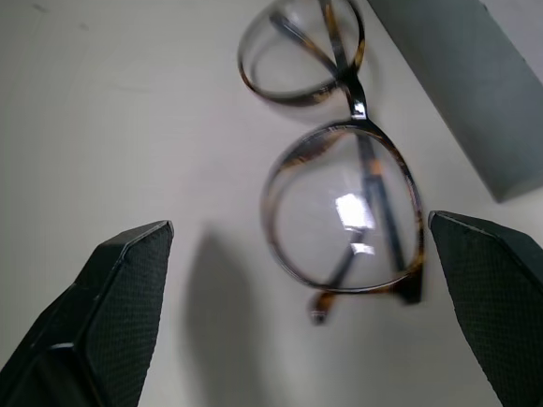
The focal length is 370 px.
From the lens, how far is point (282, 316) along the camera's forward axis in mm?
110

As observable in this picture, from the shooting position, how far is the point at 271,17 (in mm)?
160

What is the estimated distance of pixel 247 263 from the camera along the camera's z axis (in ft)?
0.381

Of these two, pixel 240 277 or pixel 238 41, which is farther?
pixel 238 41

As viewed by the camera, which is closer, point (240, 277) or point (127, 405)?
point (127, 405)

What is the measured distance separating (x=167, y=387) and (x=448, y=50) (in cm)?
14.4

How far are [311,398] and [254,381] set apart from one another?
1.6cm

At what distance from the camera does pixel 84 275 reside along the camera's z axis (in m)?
0.066

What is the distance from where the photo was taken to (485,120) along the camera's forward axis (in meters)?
0.125

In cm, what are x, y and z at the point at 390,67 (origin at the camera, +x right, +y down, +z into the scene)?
(4.9, -5.6, 15.3)

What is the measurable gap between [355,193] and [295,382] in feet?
0.209

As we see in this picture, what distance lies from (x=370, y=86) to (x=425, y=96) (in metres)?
0.023

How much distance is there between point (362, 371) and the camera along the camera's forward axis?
0.103m

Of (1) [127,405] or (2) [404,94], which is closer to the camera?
(1) [127,405]

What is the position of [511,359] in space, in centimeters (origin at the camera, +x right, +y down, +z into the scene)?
(4.5, 3.0, 6.9)

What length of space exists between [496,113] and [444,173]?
0.082 feet

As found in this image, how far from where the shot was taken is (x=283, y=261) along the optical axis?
0.117 metres

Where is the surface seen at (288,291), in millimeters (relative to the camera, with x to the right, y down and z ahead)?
(5, 27, 113)

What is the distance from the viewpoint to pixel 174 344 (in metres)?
0.104

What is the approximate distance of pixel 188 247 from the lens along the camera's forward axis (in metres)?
0.117

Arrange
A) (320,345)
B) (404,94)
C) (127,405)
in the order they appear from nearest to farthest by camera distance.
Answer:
(127,405)
(320,345)
(404,94)

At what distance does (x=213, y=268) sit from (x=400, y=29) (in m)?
0.120

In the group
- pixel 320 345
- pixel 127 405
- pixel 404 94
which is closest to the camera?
pixel 127 405
